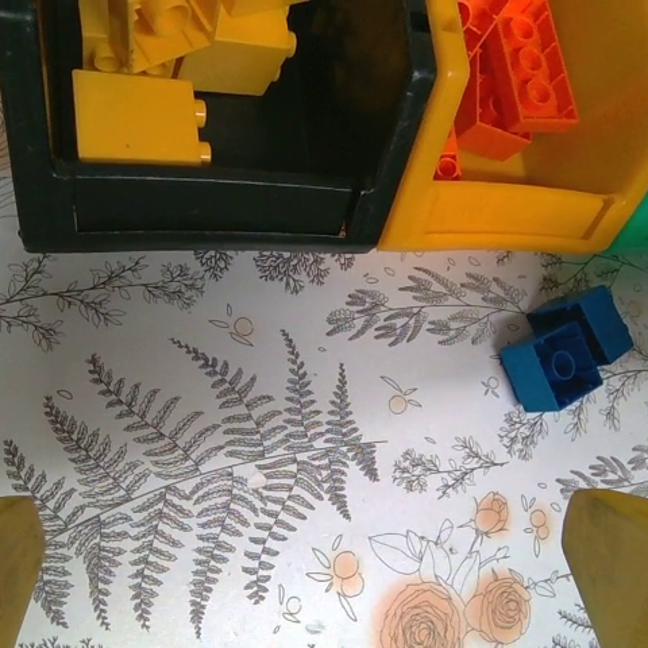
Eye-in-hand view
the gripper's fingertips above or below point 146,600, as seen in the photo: above
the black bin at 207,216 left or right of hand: left
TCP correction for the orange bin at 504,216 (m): right by 0.083, then up by 0.019
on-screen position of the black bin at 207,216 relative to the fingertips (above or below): above
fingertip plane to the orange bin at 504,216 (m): 0.139
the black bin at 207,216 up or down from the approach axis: up
